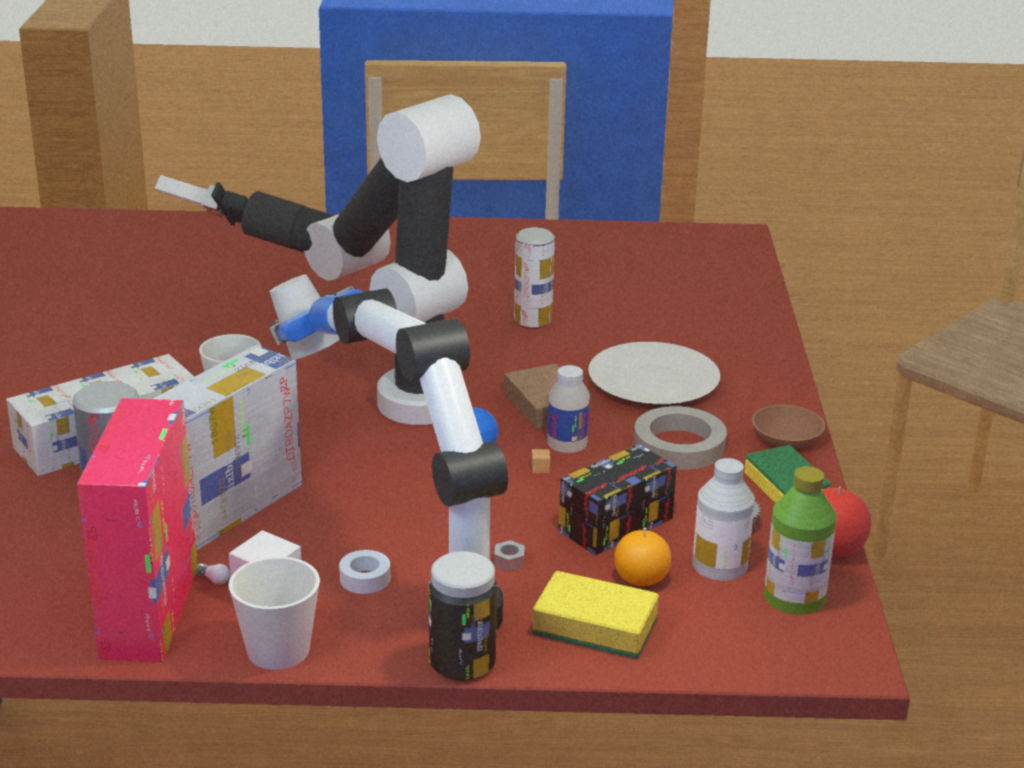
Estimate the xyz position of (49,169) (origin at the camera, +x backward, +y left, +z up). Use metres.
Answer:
(-4.293, 1.179, 0.547)

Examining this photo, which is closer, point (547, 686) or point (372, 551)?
point (547, 686)

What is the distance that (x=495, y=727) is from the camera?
295.4 cm

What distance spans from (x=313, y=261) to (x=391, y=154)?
412 millimetres

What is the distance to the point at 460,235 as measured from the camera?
263.3 cm

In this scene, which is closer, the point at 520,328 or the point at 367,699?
the point at 367,699

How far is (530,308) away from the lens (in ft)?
7.65

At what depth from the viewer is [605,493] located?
1840 millimetres

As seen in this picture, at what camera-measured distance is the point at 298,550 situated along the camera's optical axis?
5.820 feet

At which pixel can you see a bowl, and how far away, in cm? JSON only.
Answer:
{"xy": [788, 425], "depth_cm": 211.3}

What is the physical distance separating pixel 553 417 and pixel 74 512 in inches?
22.54

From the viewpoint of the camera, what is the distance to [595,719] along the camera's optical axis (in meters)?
2.98

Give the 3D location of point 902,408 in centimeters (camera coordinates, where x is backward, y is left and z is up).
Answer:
(-324.7, -75.3, -4.7)

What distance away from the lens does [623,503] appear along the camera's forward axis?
1.86 metres

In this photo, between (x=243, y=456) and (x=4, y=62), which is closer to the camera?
(x=243, y=456)

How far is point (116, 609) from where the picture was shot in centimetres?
165.2

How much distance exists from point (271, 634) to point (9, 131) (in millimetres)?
4270

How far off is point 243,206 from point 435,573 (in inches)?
34.63
